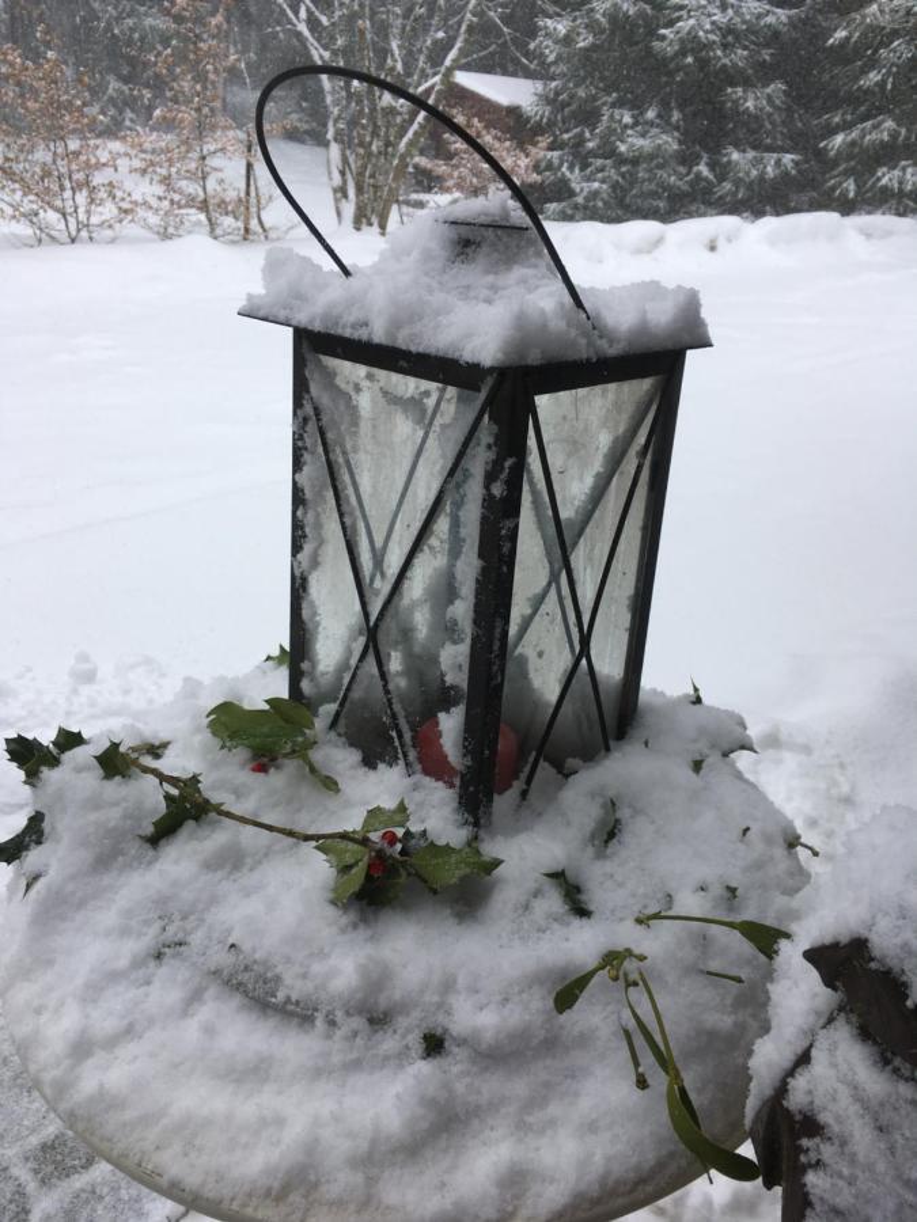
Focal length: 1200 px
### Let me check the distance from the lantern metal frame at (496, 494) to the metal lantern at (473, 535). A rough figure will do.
4 cm

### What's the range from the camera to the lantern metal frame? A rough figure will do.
61 cm

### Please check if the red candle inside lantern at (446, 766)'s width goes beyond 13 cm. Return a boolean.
false

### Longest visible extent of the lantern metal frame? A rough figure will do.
38 cm

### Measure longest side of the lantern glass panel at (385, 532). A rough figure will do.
22 cm

